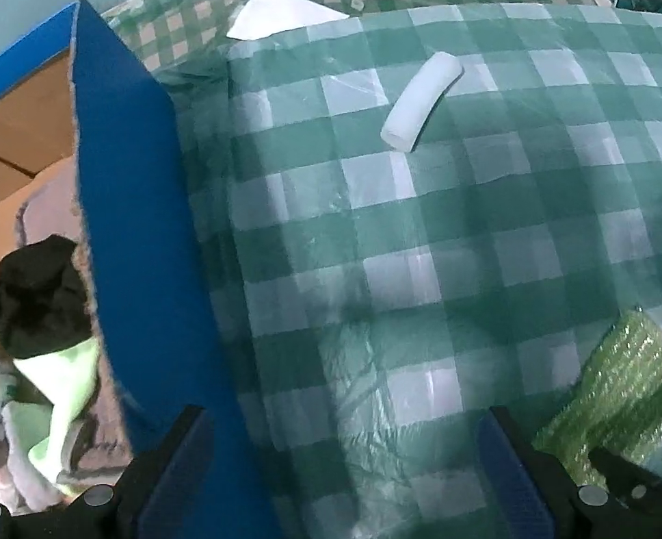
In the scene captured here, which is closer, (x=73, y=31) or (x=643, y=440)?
(x=73, y=31)

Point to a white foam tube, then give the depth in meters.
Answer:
(421,100), 0.216 meters

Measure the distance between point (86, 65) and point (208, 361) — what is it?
0.144 m

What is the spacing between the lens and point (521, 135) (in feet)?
0.716

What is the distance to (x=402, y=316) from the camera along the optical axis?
0.687 feet

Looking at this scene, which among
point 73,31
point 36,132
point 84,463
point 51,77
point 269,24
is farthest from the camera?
point 269,24

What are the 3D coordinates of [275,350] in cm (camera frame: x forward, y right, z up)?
(21.2, -2.9, -4.1)

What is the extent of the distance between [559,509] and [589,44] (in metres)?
0.295

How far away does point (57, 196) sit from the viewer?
8.66 inches

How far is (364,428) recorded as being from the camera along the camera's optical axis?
0.202 meters

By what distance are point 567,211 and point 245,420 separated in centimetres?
21.2

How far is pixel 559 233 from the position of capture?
20.7 centimetres

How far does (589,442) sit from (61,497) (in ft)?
0.988

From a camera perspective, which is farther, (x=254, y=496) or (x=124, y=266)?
(x=254, y=496)

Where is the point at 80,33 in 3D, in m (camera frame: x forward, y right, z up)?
(0.133, -0.106, 0.101)

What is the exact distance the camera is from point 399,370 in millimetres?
205

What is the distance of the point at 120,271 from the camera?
5.14 inches

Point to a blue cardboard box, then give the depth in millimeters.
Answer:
(135, 220), 153 millimeters

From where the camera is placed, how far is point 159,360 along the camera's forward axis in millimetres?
139

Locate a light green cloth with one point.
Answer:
(63, 392)

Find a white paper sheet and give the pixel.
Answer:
(277, 15)
